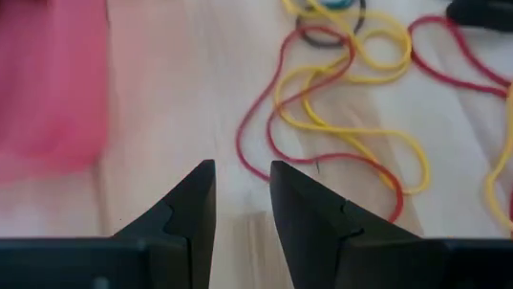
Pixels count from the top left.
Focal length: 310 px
Along the tool's pointing axis, how far past the tip is the bright pink translucent bin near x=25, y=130?
0.048 metres.
What lateral offset do the fingertips have to make up to be aligned with the bright pink translucent bin?
Left: 0.107 metres.
